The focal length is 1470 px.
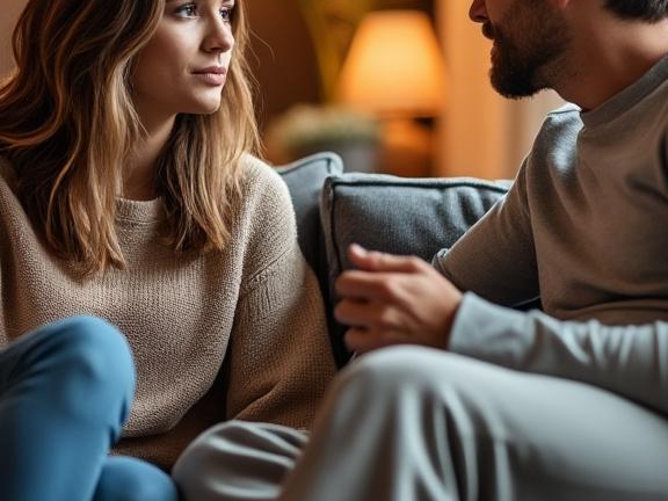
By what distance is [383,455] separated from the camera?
138 cm

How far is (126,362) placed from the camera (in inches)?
63.9

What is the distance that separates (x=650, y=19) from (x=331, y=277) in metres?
0.62

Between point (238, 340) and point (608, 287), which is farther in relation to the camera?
point (238, 340)

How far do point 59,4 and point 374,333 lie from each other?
77 centimetres

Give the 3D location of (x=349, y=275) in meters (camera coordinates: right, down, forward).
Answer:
(0.02, 0.03, 1.60)

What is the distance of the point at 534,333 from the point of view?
59.3 inches

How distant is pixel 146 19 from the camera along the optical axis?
6.63 feet

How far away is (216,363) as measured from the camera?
203cm

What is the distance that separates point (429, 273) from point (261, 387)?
50 cm

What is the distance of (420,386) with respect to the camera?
1.40 meters

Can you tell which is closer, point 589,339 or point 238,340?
point 589,339

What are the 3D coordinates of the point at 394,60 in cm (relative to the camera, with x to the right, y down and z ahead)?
(19, -60, 459)

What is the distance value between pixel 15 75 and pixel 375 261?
2.44 feet

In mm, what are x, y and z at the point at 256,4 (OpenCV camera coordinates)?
(-258, -825, 4889)

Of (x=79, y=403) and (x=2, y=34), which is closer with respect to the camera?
(x=79, y=403)

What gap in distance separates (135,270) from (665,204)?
754 millimetres

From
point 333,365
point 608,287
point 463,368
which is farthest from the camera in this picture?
point 333,365

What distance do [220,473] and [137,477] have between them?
9 centimetres

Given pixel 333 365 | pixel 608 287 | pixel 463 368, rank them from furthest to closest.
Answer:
pixel 333 365 > pixel 608 287 > pixel 463 368

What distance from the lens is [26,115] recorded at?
2.05 m

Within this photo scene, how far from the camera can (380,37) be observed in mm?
4614

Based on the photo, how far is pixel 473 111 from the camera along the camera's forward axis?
449 centimetres
